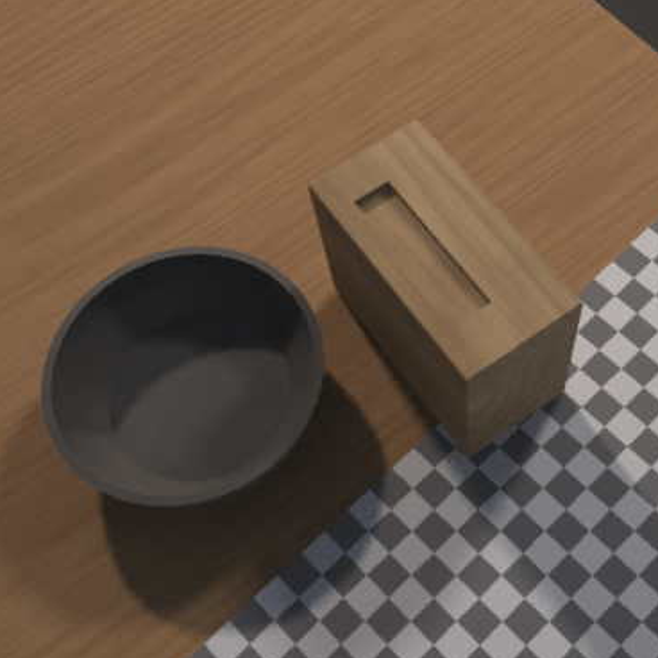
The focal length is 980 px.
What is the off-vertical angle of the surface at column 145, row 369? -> 90 deg
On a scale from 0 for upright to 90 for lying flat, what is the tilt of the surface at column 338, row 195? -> 90 deg
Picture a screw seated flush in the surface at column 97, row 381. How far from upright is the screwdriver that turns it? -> 48 deg
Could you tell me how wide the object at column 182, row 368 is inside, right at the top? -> 0.10m
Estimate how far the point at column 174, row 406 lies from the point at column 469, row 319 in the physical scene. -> 0.14m
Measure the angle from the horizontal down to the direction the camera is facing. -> 62 deg
